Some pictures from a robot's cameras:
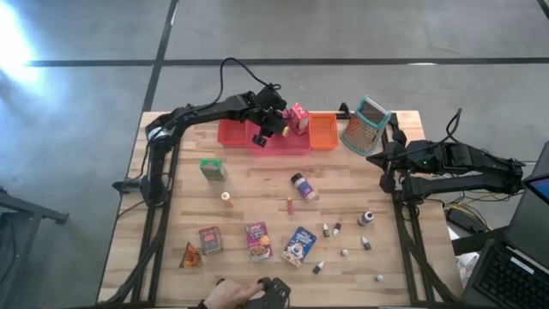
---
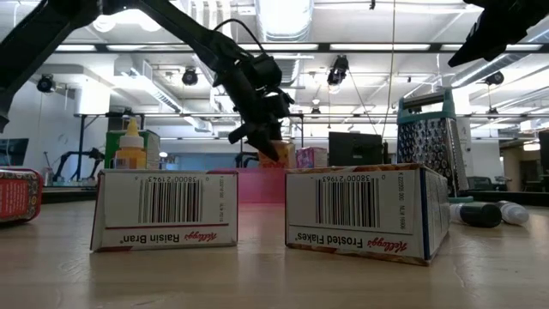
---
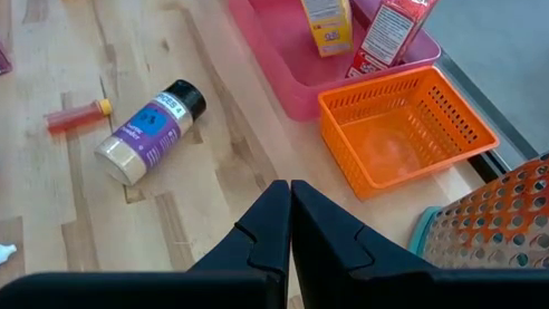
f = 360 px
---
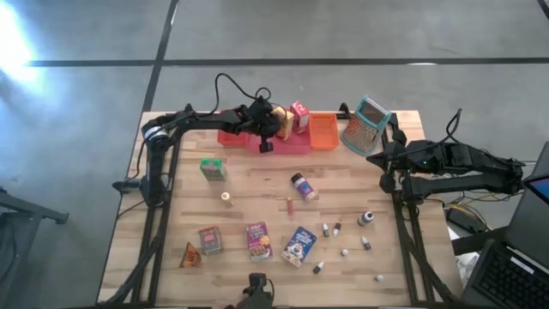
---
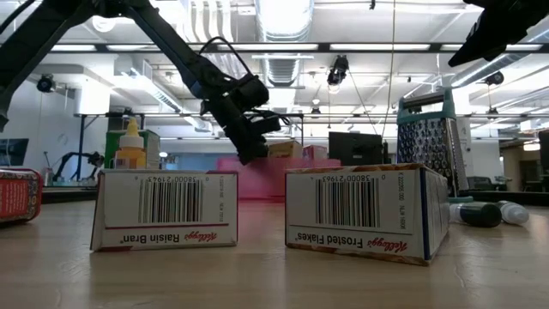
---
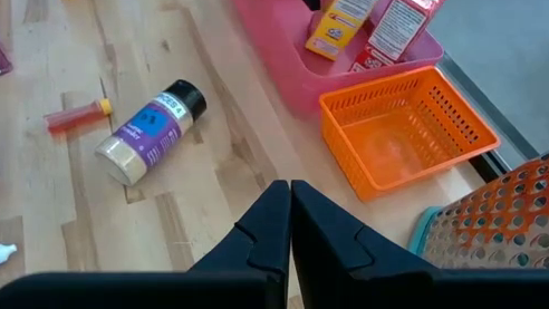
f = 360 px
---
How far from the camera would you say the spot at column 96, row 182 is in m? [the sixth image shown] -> 0.340 m
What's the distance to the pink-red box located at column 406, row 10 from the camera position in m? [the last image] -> 0.349 m
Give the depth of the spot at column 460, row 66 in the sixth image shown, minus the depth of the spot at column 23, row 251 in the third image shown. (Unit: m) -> 1.556 m
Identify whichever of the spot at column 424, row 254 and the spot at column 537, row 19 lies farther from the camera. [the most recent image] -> The spot at column 537, row 19
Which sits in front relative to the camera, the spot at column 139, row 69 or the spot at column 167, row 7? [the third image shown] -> The spot at column 139, row 69
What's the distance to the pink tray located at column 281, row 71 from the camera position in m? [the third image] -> 0.379 m
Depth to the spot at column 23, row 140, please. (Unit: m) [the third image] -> 0.352 m
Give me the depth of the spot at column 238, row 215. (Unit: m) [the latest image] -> 0.343 m
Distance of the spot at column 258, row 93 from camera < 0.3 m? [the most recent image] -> No
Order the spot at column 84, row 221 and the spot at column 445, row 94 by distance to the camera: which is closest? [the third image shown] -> The spot at column 84, row 221
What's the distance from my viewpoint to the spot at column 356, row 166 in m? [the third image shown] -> 0.333 m
